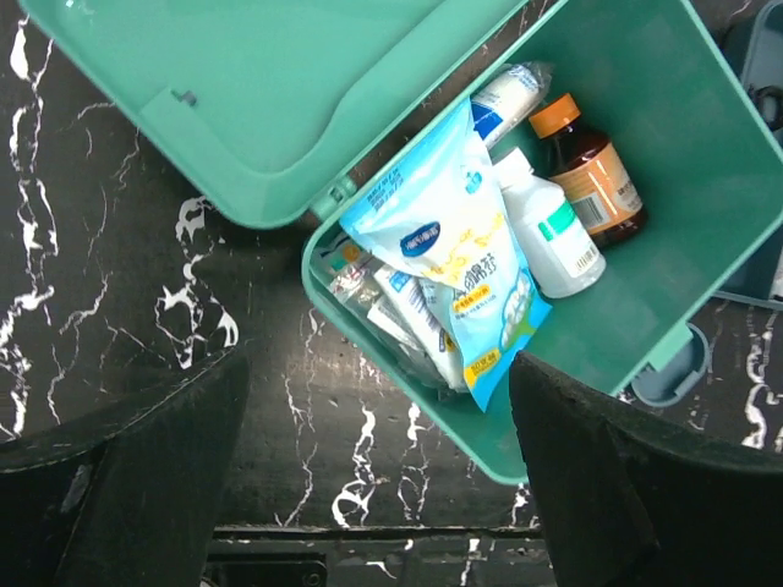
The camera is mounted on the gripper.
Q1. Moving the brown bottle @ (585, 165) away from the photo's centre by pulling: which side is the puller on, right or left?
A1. right

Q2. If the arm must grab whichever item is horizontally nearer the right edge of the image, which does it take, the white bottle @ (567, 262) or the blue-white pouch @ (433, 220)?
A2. the white bottle

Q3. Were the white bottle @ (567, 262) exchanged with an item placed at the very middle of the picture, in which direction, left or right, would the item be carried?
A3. right

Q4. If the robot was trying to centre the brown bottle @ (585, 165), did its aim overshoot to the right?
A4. no

